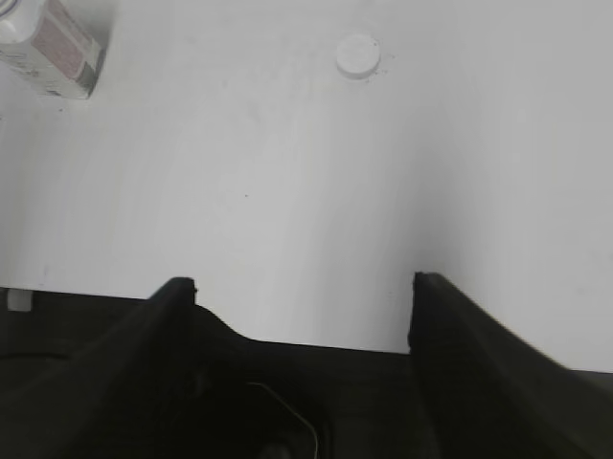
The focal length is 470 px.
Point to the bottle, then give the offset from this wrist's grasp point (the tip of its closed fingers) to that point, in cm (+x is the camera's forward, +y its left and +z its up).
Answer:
(53, 46), offset (25.3, 20.0, 15.7)

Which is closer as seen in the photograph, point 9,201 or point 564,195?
point 564,195

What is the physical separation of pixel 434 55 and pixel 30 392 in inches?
16.47

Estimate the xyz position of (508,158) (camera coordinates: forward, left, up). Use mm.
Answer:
(395, -167, 45)

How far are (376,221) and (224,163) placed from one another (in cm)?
14.2

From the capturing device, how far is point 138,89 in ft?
1.44

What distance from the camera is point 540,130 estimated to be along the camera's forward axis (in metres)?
0.40

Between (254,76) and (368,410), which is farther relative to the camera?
(254,76)

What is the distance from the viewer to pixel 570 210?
1.247 feet

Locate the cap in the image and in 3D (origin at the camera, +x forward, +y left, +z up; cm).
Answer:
[357,54], at (42.1, -4.4, 14.2)

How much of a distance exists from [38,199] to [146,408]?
391mm

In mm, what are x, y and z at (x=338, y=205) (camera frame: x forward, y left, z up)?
(396, -25, 6)

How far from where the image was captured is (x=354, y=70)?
0.42 m

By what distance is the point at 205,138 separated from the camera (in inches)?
16.56

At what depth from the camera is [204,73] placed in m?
0.44

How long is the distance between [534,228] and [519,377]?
338 millimetres

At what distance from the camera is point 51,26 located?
36.8 centimetres

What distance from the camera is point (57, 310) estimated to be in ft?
1.47
